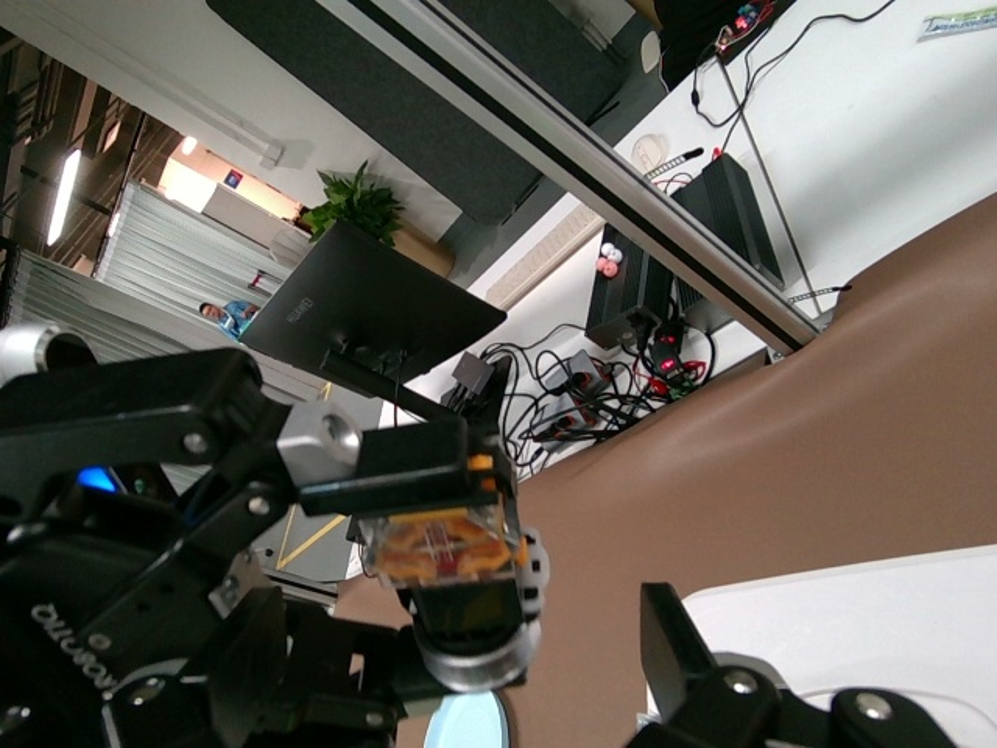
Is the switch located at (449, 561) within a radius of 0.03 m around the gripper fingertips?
no

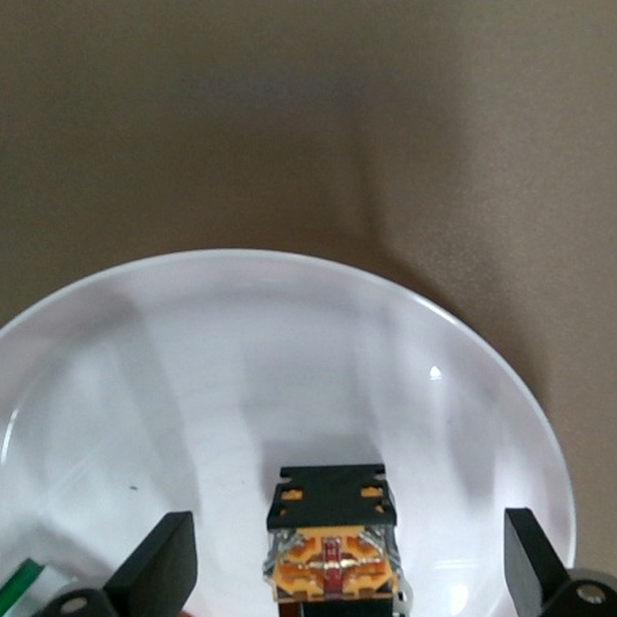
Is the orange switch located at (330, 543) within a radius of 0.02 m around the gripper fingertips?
no

